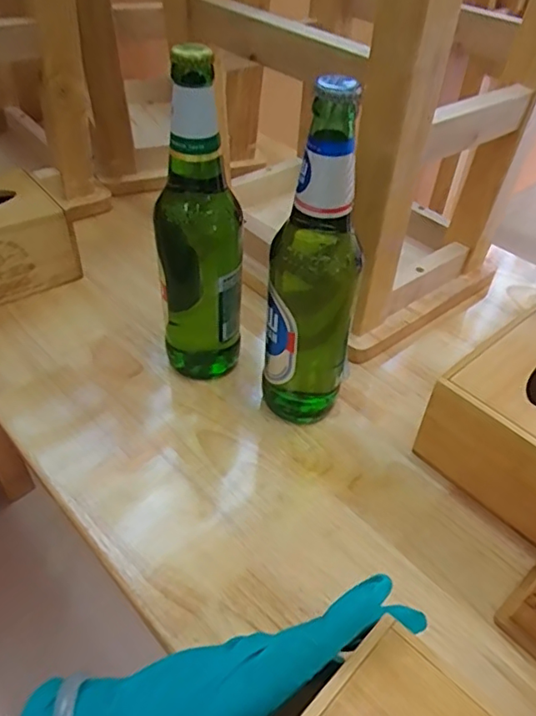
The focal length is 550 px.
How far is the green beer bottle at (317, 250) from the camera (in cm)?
40.5
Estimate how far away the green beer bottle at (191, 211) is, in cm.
43.9
